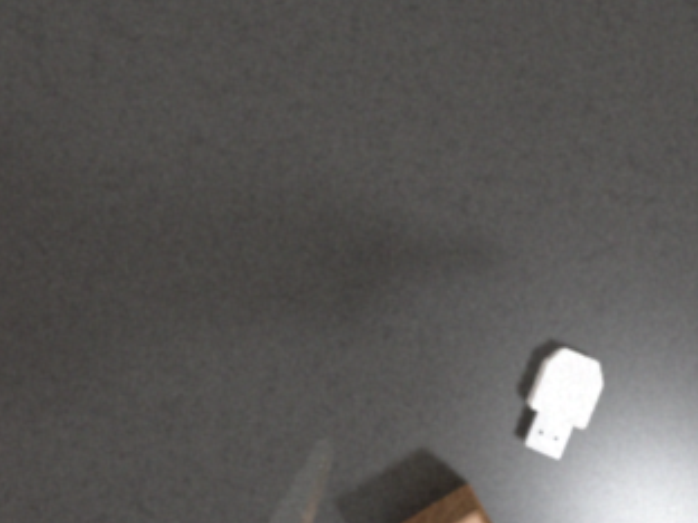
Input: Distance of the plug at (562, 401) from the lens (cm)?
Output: I'd say 21.4 centimetres.
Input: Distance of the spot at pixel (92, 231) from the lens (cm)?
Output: I'd say 24.0 centimetres.
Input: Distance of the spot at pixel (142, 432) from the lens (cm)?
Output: I'd say 23.4 centimetres.
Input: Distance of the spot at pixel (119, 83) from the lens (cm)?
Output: I'd say 24.2 centimetres.
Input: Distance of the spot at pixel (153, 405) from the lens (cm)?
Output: I'd say 23.4 centimetres.
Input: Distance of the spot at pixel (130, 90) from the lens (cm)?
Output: I'd say 24.2 centimetres.
